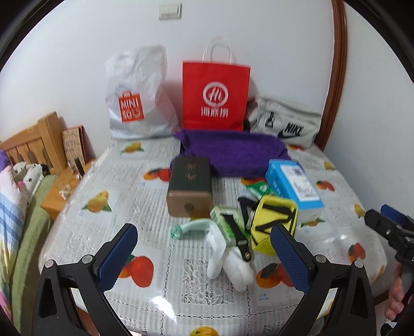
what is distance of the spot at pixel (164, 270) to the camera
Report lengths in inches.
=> Maybe 8.4 inches.
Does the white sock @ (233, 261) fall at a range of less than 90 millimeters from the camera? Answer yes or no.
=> No.
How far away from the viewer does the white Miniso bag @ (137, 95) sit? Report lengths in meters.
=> Estimated at 0.404 meters.
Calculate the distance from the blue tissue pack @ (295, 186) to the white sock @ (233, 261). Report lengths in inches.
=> About 8.2 inches, straight-line.
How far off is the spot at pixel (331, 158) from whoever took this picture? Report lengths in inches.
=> The camera is 25.6 inches from the spot at pixel (331, 158).
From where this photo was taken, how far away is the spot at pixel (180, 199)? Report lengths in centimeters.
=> Its depth is about 26.9 centimeters.
